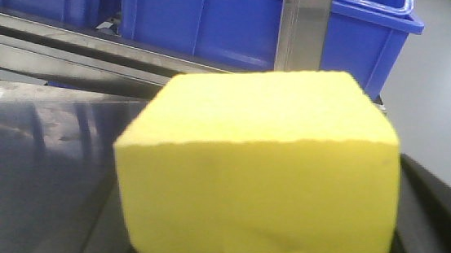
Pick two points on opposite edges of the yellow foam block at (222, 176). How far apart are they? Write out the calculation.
Actual size ~ 5.4 cm
Opposite edges: (117, 176), (399, 176)
Size in pixels = 399 - 117 = 282 px
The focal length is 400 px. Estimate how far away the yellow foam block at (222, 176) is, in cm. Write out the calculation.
Depth = focal length * actual size / size in pixels = 400 * 5.4 / 282 = 7.7 cm
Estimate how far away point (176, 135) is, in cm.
7.6
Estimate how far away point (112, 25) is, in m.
0.687
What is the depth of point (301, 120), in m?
0.080
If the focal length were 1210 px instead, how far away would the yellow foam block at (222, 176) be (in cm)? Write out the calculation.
Depth = focal length * actual size / size in pixels = 1210 * 5.4 / 282 = 23.2 cm
